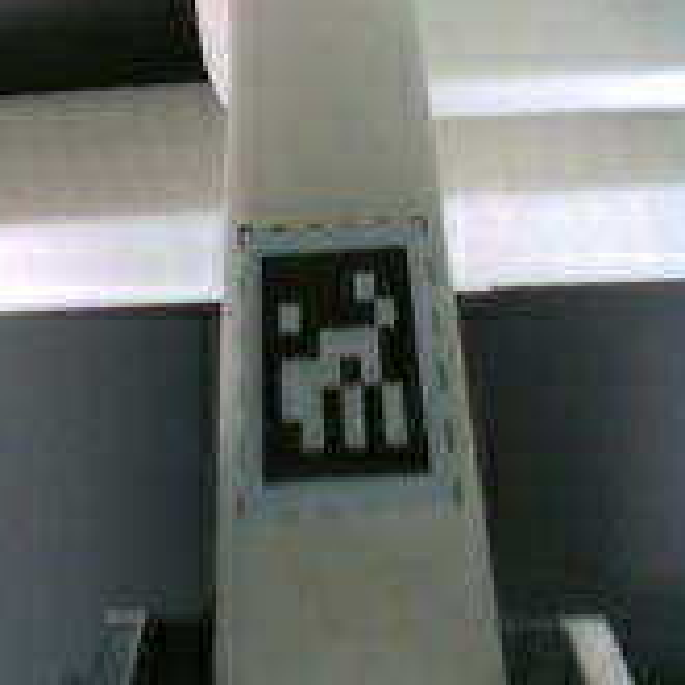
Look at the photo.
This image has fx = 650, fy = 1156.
range point [213, 188] to point [483, 317] (cm):
11
range point [338, 384] to point [628, 134] (cm):
12
range point [271, 222] to point [2, 139] (cm):
13
point [338, 384] camera range (cm):
7
point [213, 188] z distance from camera (cm):
17
